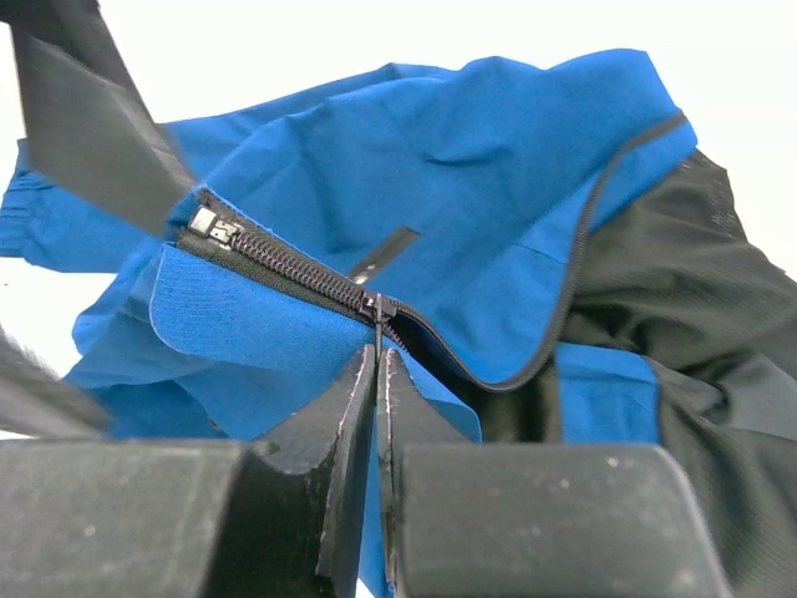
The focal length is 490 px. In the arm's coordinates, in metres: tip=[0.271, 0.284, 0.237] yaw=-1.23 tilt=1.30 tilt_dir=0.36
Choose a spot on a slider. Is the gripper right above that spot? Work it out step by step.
Slider: pixel (372, 305)
Where the gripper would land: (406, 449)
Gap right in the image ≈ -0.002 m
Gap up in the image ≈ 0.016 m
Image right, in the arm's axes = (cos(yaw), sin(yaw)) = (cos(-1.23), sin(-1.23)) = (0.334, -0.942)
Image up, in the arm's axes = (-sin(yaw), cos(yaw)) = (0.942, 0.334)
Move = gap right · image right + gap up · image up = -0.002 · (0.334, -0.942) + 0.016 · (0.942, 0.334) = (0.014, 0.007) m
Goal = tip + move = (0.271, 0.284) + (0.014, 0.007) = (0.285, 0.291) m
Distance to move = √(0.014² + 0.007²) = 0.016 m
Lined up (within 0.02 m)? 0.016 < 0.02, so yes
